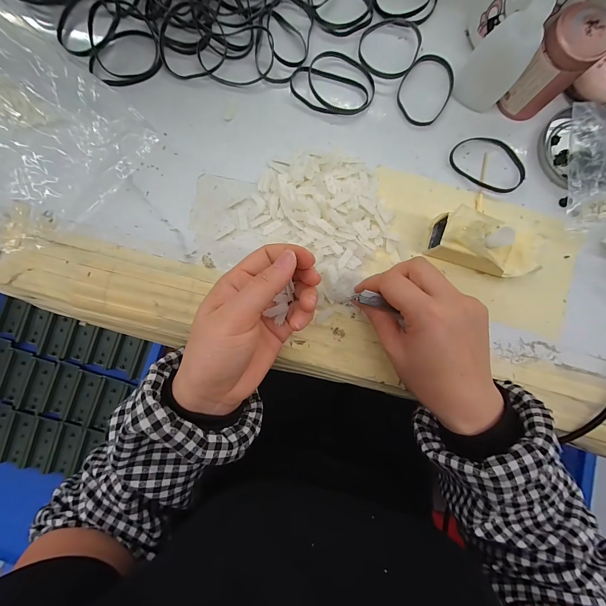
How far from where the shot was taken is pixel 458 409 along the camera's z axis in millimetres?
195

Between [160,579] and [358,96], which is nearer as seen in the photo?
[358,96]

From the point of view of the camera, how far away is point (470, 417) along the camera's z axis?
0.194 metres

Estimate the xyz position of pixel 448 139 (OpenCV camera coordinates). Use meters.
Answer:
(0.138, -0.155, 0.266)

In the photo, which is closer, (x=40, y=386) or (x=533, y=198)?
(x=533, y=198)

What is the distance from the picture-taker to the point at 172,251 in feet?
0.839

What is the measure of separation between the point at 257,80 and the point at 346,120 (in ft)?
0.297

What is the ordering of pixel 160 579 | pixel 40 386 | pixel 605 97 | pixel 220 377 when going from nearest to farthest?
pixel 220 377 < pixel 605 97 < pixel 160 579 < pixel 40 386

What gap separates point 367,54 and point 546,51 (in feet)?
0.467

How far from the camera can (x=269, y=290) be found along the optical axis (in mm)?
182

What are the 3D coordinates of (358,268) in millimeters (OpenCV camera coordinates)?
(51, -31, 257)

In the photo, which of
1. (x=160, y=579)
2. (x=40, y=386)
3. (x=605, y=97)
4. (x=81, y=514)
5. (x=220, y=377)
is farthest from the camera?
(x=40, y=386)

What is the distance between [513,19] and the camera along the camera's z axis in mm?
205

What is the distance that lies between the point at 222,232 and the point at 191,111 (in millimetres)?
120

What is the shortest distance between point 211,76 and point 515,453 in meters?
0.391

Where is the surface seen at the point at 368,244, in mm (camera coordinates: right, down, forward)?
(59, -53, 254)

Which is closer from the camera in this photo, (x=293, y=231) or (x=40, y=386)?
(x=293, y=231)

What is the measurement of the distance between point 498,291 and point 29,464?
2.578 feet

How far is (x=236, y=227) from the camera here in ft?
0.848

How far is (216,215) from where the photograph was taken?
259 millimetres

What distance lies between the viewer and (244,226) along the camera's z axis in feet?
0.848

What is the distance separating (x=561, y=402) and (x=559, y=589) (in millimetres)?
140

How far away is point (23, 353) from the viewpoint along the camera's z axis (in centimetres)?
52.1
